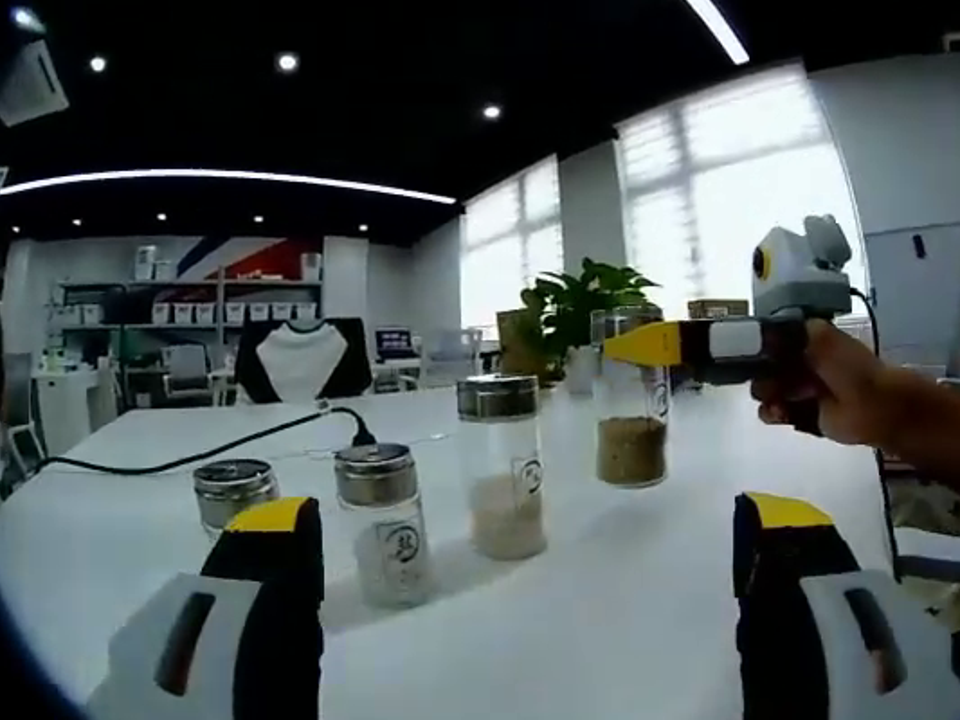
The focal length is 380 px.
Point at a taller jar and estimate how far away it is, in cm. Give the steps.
Pixel: (633, 393)
Edge pixels: (595, 397), (669, 395)
Apparent size = √((669 - 595)² + (397 - 395)²) = 74 px
True size ≈ 5.0 cm
Distance = focal length · true size / apparent size = 380 · 5.0 / 74 = 25.7 cm
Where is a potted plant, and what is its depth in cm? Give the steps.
Pixel: (561, 303)
Edge pixels: (546, 358), (605, 263)
Apparent size = √((605 - 546)² + (358 - 263)²) = 112 px
True size ≈ 30.5 cm
Distance = focal length · true size / apparent size = 380 · 30.5 / 112 = 103.5 cm
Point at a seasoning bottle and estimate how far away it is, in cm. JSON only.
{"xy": [496, 402], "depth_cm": 22.3}
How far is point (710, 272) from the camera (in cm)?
232.8
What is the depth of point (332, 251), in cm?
478.8
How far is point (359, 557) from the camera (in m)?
0.161
